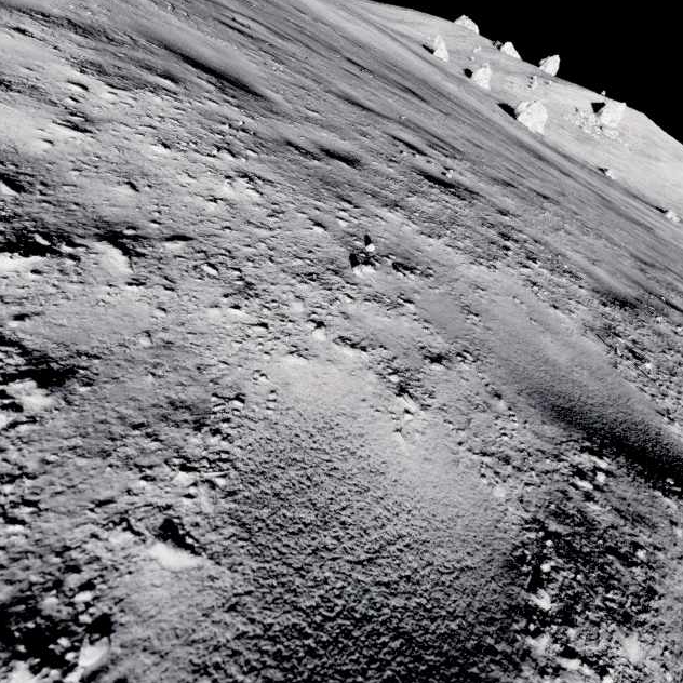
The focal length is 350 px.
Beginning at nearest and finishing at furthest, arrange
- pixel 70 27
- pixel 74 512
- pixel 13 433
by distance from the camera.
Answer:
1. pixel 74 512
2. pixel 13 433
3. pixel 70 27

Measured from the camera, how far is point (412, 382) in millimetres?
1302

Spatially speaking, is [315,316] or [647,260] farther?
[647,260]

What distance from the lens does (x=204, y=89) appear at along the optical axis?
2601 mm

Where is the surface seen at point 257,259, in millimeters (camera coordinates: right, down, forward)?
(-352, -342, 1457)

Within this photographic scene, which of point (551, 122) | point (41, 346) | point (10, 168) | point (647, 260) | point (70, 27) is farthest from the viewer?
point (551, 122)

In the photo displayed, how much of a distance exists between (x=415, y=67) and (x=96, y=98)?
23.3 metres

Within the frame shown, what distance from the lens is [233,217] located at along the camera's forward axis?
161 cm

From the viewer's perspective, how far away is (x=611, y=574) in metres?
1.05

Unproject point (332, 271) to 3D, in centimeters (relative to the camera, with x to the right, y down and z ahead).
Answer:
(-4, -32, 160)

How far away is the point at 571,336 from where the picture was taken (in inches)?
89.1

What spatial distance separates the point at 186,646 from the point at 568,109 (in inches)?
2677

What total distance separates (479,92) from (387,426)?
47288mm

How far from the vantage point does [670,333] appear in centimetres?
341

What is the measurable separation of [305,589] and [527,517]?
745 mm

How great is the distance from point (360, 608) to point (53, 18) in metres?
3.84

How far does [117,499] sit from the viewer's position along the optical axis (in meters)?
0.74

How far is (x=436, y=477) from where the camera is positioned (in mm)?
1060

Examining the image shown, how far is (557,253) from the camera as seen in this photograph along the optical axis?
3690 millimetres

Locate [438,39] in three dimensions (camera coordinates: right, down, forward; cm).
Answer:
(1271, -3967, 4549)

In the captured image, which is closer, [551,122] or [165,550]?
[165,550]

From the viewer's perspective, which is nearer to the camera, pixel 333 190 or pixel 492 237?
pixel 333 190

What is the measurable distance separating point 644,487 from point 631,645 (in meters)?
0.71
